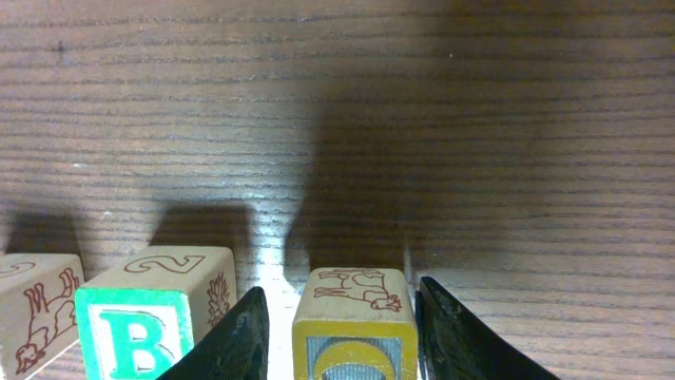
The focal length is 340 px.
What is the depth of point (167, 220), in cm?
11.1
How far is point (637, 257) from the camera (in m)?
0.101
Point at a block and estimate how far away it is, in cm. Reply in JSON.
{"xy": [354, 330], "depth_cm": 7.8}
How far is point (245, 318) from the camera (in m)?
0.075
